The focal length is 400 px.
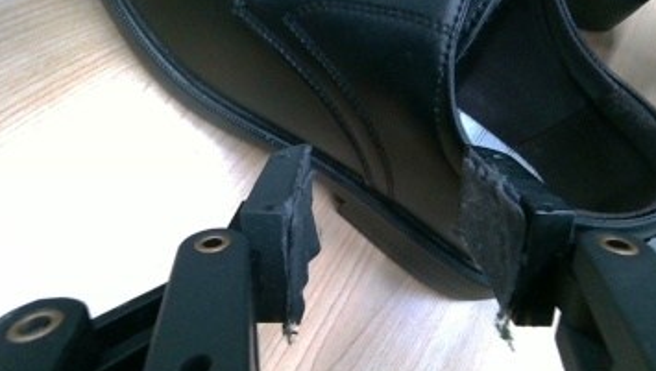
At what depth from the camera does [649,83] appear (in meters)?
0.293

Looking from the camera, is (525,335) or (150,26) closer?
(150,26)

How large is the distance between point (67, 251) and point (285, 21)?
11.0 cm

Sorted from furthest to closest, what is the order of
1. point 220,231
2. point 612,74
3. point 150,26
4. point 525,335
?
point 525,335, point 150,26, point 612,74, point 220,231

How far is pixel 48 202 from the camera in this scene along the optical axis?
148mm

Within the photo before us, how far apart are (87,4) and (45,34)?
22 millimetres

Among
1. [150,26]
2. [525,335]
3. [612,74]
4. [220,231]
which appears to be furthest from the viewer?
[525,335]

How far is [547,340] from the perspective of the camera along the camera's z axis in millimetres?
198

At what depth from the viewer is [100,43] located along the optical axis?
169 mm

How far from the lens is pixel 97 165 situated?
0.156 m

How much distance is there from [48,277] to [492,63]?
0.182 meters

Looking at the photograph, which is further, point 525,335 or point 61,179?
point 525,335

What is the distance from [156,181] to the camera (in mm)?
161

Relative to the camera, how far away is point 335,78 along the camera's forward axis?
0.416 ft

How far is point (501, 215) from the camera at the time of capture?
0.277ft

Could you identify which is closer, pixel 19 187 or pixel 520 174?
pixel 520 174

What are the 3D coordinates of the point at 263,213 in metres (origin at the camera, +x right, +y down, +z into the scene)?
(-0.012, 0.005, 0.075)

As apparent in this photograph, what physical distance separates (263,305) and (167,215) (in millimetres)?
94

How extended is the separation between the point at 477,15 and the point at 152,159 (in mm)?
130

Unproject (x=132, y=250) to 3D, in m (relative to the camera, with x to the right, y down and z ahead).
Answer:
(-0.072, 0.024, 0.151)

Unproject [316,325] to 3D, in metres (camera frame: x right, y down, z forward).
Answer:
(-0.004, 0.057, 0.165)

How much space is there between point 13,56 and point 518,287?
191 millimetres

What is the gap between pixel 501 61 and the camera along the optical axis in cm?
15.6
